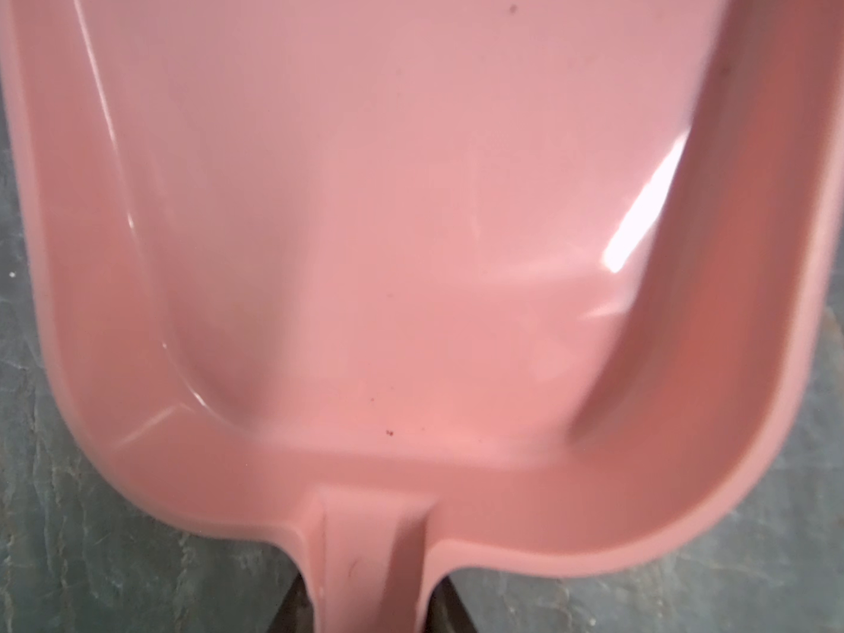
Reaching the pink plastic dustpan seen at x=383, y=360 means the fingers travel 4 millimeters to the right, 40 millimeters up and 33 millimeters forward.
